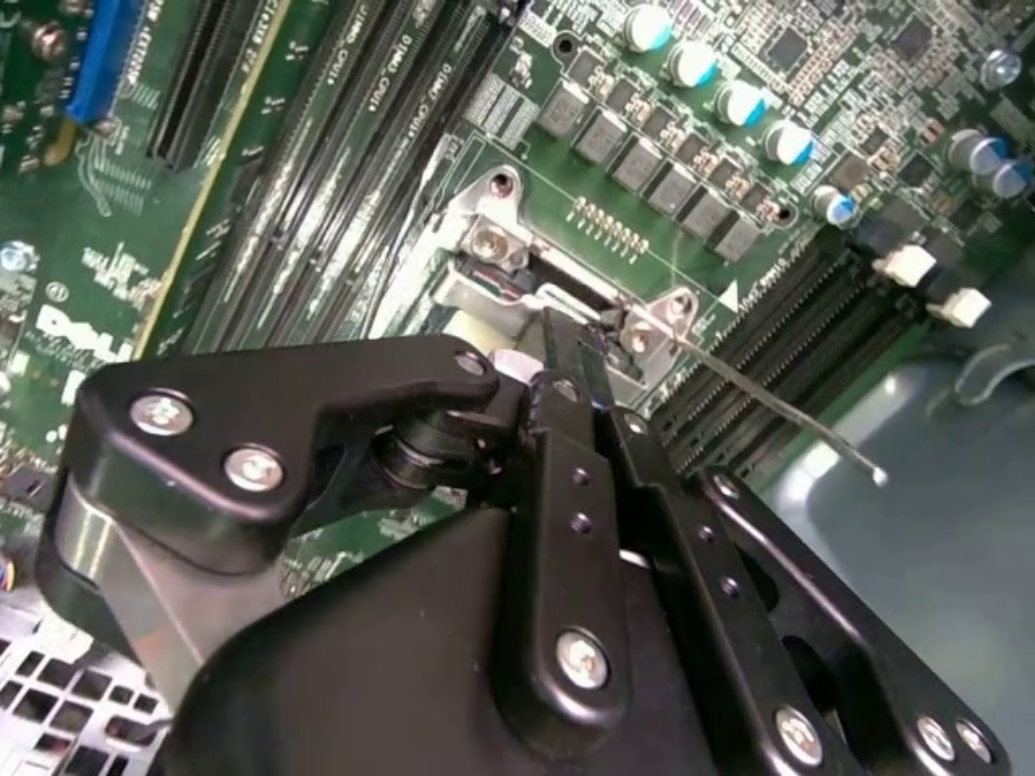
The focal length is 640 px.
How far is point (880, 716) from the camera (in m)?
0.08
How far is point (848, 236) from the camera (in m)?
0.15
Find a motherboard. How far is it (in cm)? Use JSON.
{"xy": [785, 178], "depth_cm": 15.1}
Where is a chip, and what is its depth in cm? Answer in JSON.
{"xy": [673, 189], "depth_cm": 14.5}
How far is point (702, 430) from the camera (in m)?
0.19
